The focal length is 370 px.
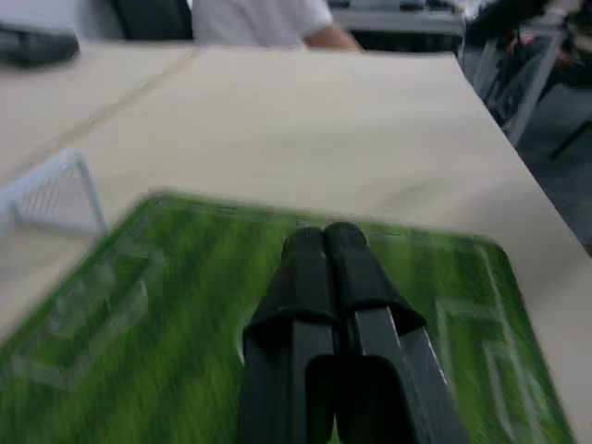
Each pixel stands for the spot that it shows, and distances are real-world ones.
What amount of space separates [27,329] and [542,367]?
9.77 inches

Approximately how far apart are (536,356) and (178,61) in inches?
26.42

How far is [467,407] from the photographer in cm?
14.7

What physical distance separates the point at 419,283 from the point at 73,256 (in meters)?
0.21

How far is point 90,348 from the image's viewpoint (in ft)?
0.57

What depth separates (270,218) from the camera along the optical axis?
25.7cm

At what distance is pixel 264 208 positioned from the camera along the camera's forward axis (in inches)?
10.53

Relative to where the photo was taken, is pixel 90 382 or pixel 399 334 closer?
pixel 399 334

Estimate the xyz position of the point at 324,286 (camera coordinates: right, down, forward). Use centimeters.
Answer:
(0.5, 1.2, 6.8)

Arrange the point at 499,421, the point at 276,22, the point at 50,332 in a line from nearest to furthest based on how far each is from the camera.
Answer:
the point at 499,421
the point at 50,332
the point at 276,22

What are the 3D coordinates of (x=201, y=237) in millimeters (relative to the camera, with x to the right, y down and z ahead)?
(-63, 9, 243)

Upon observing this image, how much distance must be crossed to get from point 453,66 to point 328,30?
0.44 m

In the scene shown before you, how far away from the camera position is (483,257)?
0.22m

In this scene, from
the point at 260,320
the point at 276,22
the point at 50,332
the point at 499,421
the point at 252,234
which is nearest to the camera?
the point at 260,320

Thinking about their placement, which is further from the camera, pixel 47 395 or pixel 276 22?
pixel 276 22

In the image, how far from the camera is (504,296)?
0.20 meters

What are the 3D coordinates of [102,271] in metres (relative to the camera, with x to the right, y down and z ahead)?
(-0.115, 0.029, 0.216)

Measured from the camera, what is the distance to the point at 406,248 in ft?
0.75

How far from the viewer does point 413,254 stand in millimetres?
225

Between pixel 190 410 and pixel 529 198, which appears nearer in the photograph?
pixel 190 410

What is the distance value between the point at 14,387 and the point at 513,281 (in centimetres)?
25.6

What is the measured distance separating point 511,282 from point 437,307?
52mm

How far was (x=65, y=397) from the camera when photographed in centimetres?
15.3
